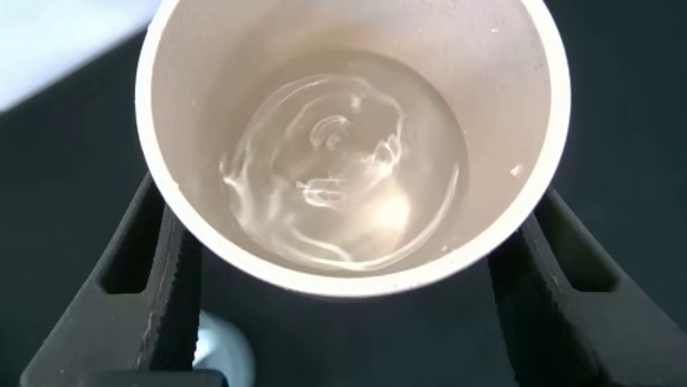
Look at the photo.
Q: Give me the depth of the surface at column 570, row 348. Report lengths in cm.
A: 7.9 cm.
Q: I'd like the distance from the camera to the surface at column 631, row 18. Report lengths in cm.
A: 38.0 cm.
Q: Which has more distance from the camera: the cream cup at column 350, row 11 or the surface at column 668, row 75?
A: The surface at column 668, row 75.
Q: Estimate depth: the surface at column 443, row 287. Report lengths in cm.
A: 30.7 cm.
Q: Is the surface at column 141, row 334 nearer to the camera than the surface at column 613, row 195, or the other way round?
A: The surface at column 141, row 334.
Q: What's the depth of the surface at column 215, row 139 in this frame, in cm?
A: 11.2 cm.
Q: What's the straight distance from the cream cup at column 350, row 11 over to the surface at column 141, row 334, in cm?
A: 8.8 cm.
